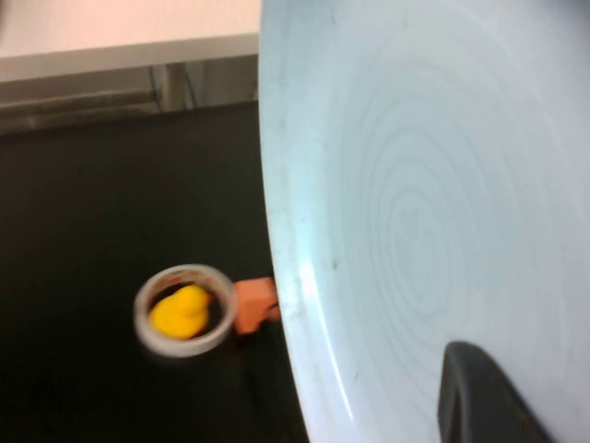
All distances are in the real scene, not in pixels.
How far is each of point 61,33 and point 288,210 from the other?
67.7 cm

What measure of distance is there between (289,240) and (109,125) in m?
0.53

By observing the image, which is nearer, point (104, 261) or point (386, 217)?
point (386, 217)

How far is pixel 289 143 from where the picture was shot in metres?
0.23

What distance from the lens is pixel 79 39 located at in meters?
0.77

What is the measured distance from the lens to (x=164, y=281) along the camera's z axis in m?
0.56

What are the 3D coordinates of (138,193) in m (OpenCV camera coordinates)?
(-0.174, -0.046, 0.634)

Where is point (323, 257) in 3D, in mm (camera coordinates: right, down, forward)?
(12, 10, 228)

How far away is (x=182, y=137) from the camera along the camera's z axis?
703mm

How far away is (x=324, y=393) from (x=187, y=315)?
33.0cm

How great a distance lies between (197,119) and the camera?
729 millimetres

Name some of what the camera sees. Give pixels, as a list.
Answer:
- plate (416,185)

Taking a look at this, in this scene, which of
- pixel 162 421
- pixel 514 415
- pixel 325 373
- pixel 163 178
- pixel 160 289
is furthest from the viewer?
pixel 163 178

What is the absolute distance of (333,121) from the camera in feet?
0.66

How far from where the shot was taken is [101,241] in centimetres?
58.5

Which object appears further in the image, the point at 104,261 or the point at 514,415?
the point at 104,261

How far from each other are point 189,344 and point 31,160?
0.30 metres

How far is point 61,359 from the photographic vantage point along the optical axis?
0.50 metres
